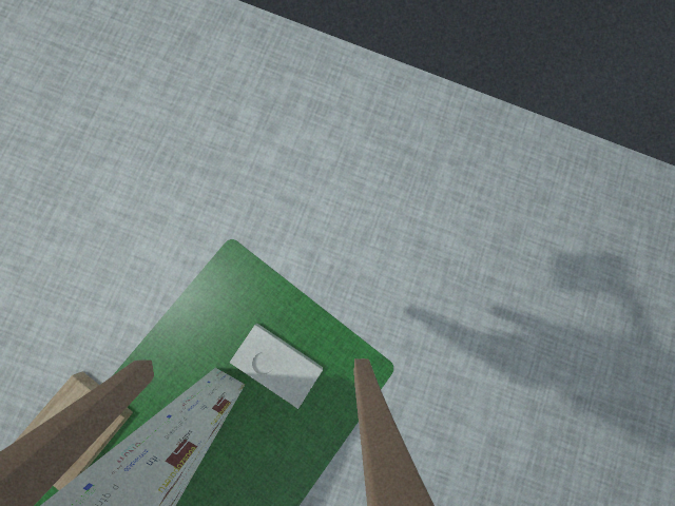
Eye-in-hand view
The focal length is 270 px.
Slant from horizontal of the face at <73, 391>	0°
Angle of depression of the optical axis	83°
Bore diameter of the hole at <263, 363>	2.3 centimeters
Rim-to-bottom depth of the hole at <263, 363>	0.5 centimeters
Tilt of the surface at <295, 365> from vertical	90°
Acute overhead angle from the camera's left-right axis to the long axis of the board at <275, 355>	33°
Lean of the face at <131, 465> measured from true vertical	0°
